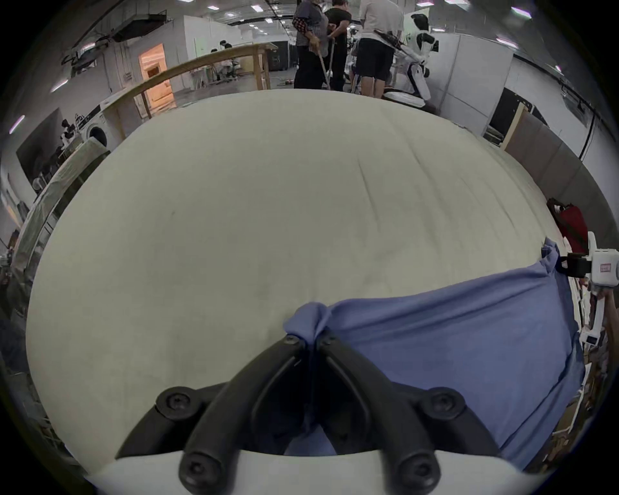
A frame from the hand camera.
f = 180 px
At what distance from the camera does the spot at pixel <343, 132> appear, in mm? Roughly 280 mm
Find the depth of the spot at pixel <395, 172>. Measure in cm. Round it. Roughly 22 cm
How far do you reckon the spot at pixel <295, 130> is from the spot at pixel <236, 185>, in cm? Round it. Roughly 17 cm
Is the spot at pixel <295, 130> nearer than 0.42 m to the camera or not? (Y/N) Y
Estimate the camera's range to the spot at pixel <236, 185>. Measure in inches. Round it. Roughly 8 in
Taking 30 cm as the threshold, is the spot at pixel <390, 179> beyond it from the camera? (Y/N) N
